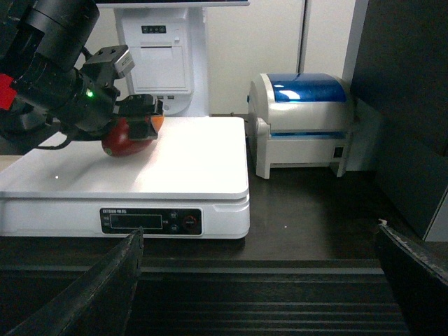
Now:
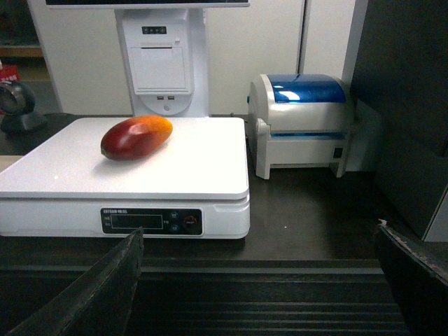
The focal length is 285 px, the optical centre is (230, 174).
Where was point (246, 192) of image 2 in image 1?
[246, 191]
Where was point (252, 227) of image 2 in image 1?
[252, 226]
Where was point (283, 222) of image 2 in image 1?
[283, 222]
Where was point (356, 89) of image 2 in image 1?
[357, 89]
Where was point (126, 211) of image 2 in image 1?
[125, 210]
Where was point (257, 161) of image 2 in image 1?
[257, 160]
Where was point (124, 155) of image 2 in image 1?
[124, 154]
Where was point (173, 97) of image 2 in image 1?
[173, 97]
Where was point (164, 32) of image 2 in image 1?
[164, 31]
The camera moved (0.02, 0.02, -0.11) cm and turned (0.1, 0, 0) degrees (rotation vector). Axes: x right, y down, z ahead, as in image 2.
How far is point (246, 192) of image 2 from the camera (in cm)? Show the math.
Same point in image 1: (246, 191)
Lens distortion: small
With the camera's turn undone = (246, 191) rotated by (-0.1, 0, 0) degrees = (246, 191)
Shift in y = 191 - 192 = -1 px, too small to triangulate
Depth ≈ 36.8 cm
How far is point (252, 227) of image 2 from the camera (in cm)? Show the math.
Same point in image 1: (252, 226)
Lens distortion: small
With the camera's turn undone = (252, 226) rotated by (-0.1, 0, 0) degrees = (252, 227)
Shift in x = 252 - 252 = 0 px, too small to triangulate
Depth ≈ 42.8 cm
